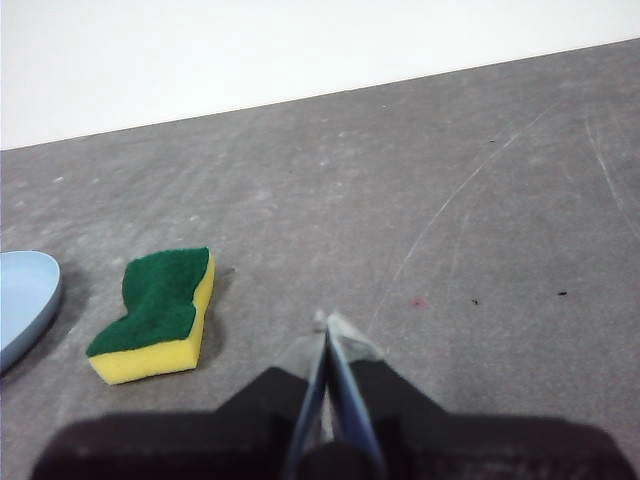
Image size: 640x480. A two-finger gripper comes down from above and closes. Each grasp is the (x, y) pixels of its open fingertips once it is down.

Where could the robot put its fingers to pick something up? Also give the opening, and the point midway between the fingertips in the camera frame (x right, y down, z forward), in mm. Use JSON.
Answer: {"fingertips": [[115, 314], [224, 293]], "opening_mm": 87, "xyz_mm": [-121, 50, 346]}

